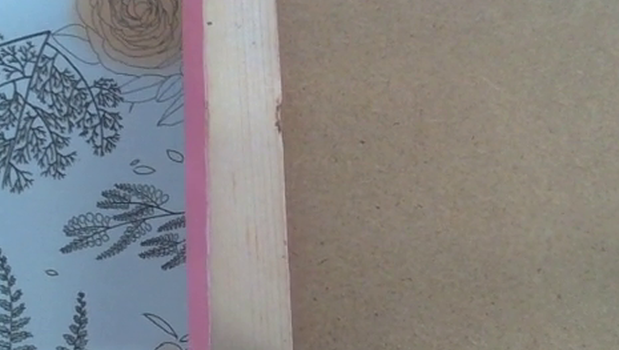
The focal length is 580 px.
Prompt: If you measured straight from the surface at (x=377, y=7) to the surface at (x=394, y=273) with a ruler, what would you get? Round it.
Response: They're about 7 centimeters apart.

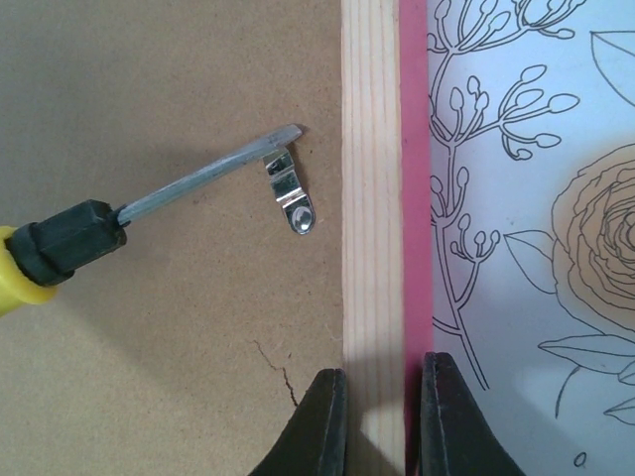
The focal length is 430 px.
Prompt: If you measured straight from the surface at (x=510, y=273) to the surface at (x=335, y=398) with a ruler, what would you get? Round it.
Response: They're about 5 centimeters apart.

